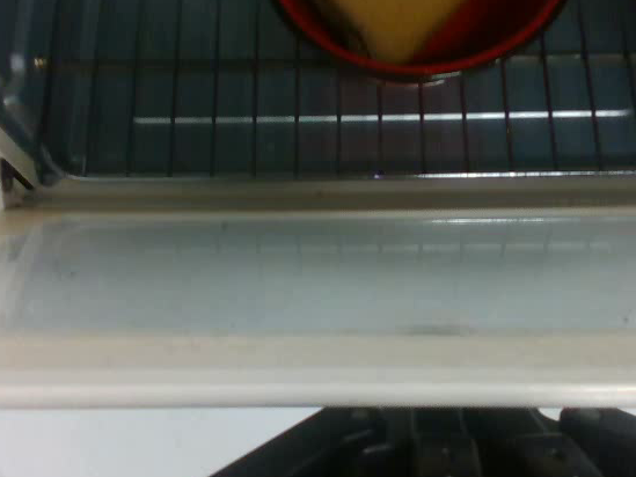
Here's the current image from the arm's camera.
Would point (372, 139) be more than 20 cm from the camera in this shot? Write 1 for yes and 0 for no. 1
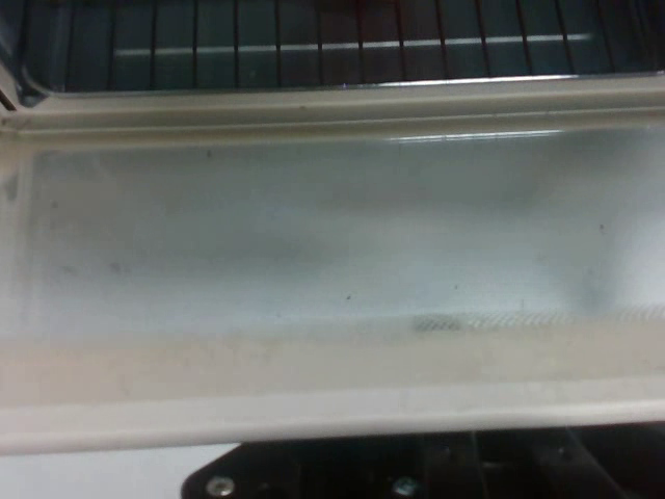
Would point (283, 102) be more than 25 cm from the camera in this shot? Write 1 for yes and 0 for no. 1
